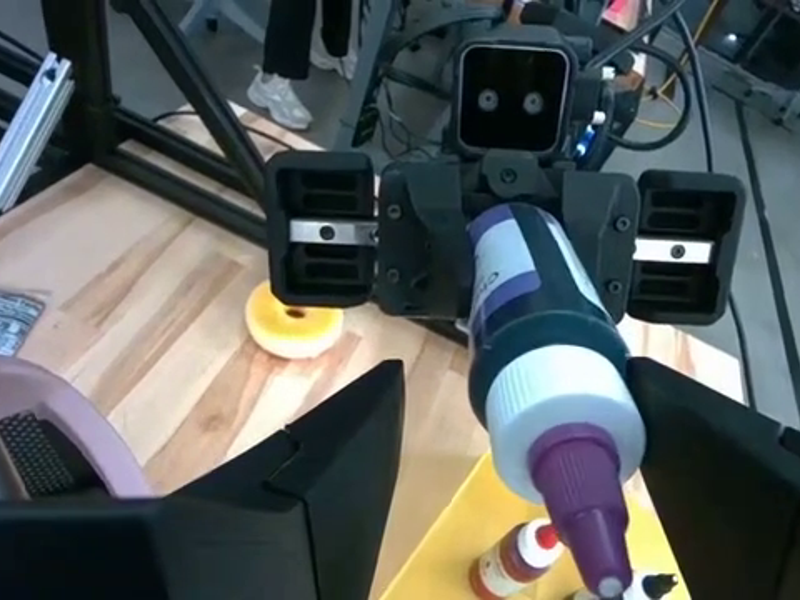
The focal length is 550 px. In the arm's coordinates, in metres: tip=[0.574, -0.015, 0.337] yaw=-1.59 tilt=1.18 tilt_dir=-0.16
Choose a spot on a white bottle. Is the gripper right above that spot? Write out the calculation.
White bottle: pixel (532, 317)
Going straight down, the gripper lands at: (527, 388)
Error right in the image ≈ -0.004 m
Error up in the image ≈ 0.007 m
Image right, in the arm's axes = (cos(yaw), sin(yaw)) = (cos(-1.59), sin(-1.59)) = (-0.019, -1.000)
Image up, in the arm's axes = (-sin(yaw), cos(yaw)) = (1.000, -0.019)
Move = error right × image right + error up × image up = -0.004 × (-0.019, -1.000) + 0.007 × (1.000, -0.019) = (0.007, 0.004) m
Target = tip + move = (0.574, -0.015) + (0.007, 0.004) = (0.581, -0.011) m
Distance to move = √(0.007² + 0.004²) = 0.008 m
Lined up (within 0.02 m)? 0.008 < 0.02, so yes
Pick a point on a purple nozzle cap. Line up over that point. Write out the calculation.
Purple nozzle cap: pixel (587, 499)
Going straight down, the gripper lands at: (527, 388)
Error right in the image ≈ 0.001 m
Error up in the image ≈ -0.030 m
Image right, in the arm's axes = (cos(yaw), sin(yaw)) = (cos(-1.59), sin(-1.59)) = (-0.019, -1.000)
Image up, in the arm's axes = (-sin(yaw), cos(yaw)) = (1.000, -0.019)
Move = error right × image right + error up × image up = 0.001 × (-0.019, -1.000) + (-0.030) × (1.000, -0.019) = (-0.030, 0.000) m
Target = tip + move = (0.574, -0.015) + (-0.030, 0.000) = (0.544, -0.015) m
Distance to move = √((-0.030)² + 0.000²) = 0.030 m
Lined up already (within 0.02 m)? 0.030 ≥ 0.02, so no
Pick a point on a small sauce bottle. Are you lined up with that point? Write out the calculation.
Small sauce bottle: pixel (512, 559)
Going straight down, the gripper lands at: (527, 388)
Error right in the image ≈ 0.110 m (as if seen from straight overhead; perspective puts the point's pixel left of the landing spot)
Error up in the image ≈ 0.070 m (as if seen from straight overhead; perspective puts the point's pixel below the landing spot)
Image right, in the arm's axes = (cos(yaw), sin(yaw)) = (cos(-1.59), sin(-1.59)) = (-0.019, -1.000)
Image up, in the arm's axes = (-sin(yaw), cos(yaw)) = (1.000, -0.019)
Move = error right × image right + error up × image up = 0.110 × (-0.019, -1.000) + 0.070 × (1.000, -0.019) = (0.068, -0.111) m
Target = tip + move = (0.574, -0.015) + (0.068, -0.111) = (0.642, -0.126) m
Distance to move = √(0.068² + (-0.111)²) = 0.130 m
Lined up (within 0.02 m)? 0.130 ≥ 0.02, so no
